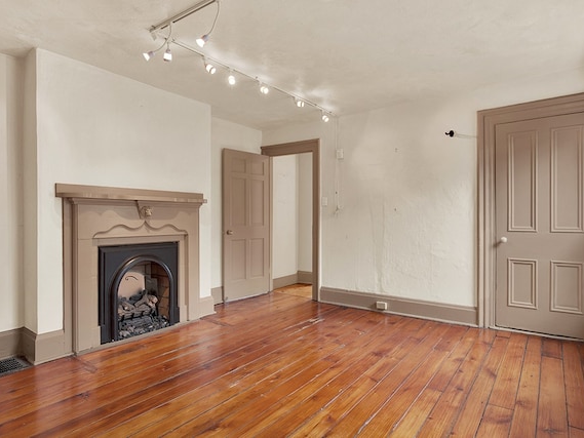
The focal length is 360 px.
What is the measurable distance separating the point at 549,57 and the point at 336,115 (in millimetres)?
2389

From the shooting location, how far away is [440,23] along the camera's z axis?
2.54m

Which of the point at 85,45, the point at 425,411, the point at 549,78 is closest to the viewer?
the point at 425,411

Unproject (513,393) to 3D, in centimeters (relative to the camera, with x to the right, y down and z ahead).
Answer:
(150, 118, 243)

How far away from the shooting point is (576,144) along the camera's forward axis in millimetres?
3354

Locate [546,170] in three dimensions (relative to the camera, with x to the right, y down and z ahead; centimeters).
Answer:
(247, -47, 348)

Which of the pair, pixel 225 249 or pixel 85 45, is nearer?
pixel 85 45

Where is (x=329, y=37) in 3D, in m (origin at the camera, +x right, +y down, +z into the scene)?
(0.29, -1.39, 2.76)

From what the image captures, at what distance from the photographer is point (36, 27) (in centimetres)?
263

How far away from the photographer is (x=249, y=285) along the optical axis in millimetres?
5325

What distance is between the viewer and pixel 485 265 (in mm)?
3817

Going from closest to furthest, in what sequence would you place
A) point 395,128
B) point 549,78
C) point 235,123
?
point 549,78 → point 395,128 → point 235,123

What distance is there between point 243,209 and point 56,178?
2548 millimetres

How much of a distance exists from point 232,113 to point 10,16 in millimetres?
2514

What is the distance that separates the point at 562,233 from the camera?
3.41 m

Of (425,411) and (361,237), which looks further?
(361,237)

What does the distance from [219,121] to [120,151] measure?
175 centimetres

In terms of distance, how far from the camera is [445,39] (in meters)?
2.77

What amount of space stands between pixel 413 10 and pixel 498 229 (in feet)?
8.02

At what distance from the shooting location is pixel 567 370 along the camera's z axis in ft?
9.03

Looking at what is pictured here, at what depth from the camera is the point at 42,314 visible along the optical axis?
2976 mm

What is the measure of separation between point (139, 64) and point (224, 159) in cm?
188

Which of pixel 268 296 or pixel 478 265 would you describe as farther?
pixel 268 296
